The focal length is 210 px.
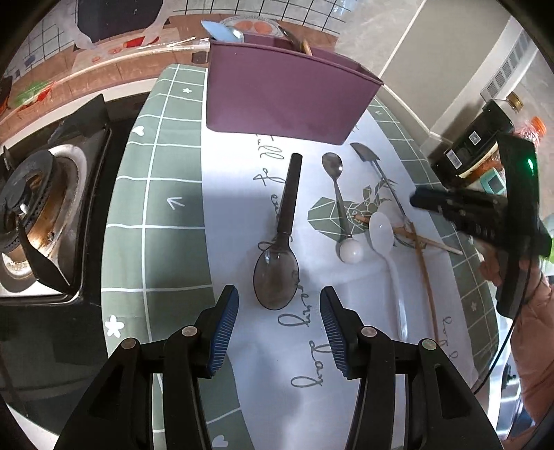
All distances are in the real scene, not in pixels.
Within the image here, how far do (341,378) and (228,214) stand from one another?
164 mm

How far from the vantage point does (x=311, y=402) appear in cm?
12.1

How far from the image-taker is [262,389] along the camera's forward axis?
11.8 centimetres

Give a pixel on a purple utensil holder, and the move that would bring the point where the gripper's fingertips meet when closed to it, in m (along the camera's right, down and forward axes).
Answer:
(284,97), offset (0.007, -0.175, 0.055)

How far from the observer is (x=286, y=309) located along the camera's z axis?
149mm

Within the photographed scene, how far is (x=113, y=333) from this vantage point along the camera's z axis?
3.64 inches

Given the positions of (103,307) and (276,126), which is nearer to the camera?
(103,307)

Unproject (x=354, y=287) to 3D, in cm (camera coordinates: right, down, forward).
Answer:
(6.7, 4.6, 17.3)

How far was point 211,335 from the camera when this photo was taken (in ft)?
0.24

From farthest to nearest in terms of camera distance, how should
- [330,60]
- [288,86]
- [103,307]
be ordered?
[330,60] > [288,86] > [103,307]

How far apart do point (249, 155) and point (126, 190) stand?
0.411ft

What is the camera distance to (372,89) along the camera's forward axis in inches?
7.10

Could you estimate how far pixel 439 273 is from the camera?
21.0cm

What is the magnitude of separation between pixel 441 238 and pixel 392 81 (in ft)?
1.19

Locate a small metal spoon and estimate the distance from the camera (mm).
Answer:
[334,172], 231 mm

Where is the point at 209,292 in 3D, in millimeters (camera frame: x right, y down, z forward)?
(-48, 41, 139)

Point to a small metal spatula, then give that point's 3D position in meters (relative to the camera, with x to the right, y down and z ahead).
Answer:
[366,154], at (0.128, -0.115, 0.271)

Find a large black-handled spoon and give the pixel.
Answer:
(278, 256)

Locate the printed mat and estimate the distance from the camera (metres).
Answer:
[166, 207], 0.153 metres

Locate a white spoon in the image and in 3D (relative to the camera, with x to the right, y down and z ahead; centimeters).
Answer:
[382,232], at (11.0, -0.2, 20.4)

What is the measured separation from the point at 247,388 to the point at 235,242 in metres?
0.11

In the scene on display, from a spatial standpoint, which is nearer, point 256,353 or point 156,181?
point 256,353

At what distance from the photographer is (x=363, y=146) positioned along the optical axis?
10.89 inches
